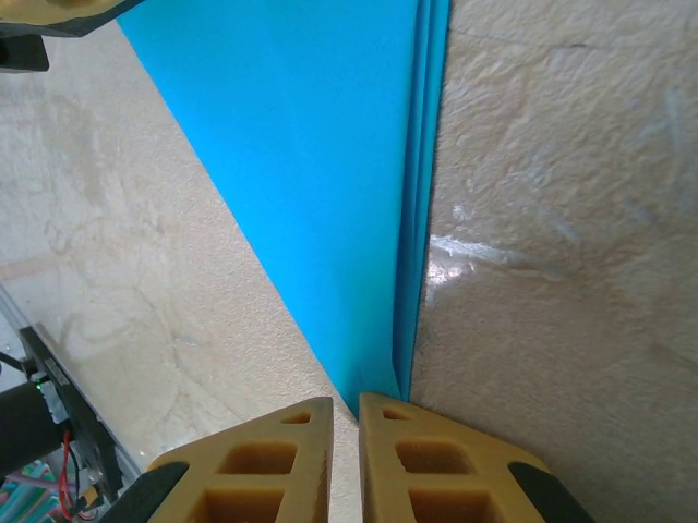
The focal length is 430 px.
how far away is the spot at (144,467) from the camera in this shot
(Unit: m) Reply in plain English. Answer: Somewhere near 0.258m.
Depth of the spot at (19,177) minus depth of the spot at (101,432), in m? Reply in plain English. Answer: That's about -0.045m.
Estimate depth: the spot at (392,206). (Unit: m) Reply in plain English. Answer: 0.071m, roughly.
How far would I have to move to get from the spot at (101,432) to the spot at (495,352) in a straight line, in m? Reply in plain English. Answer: About 0.332m.
